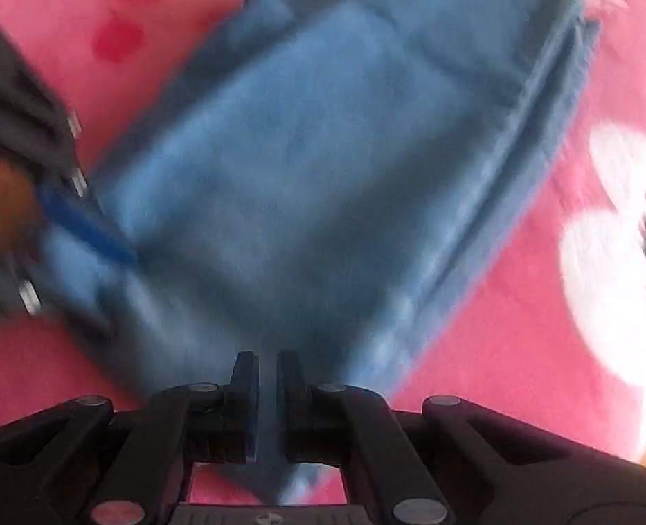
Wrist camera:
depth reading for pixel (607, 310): 10.4 inches.
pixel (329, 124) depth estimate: 11.2 inches.
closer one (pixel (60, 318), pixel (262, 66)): Pixel (60, 318).
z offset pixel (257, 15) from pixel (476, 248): 1.6 inches.
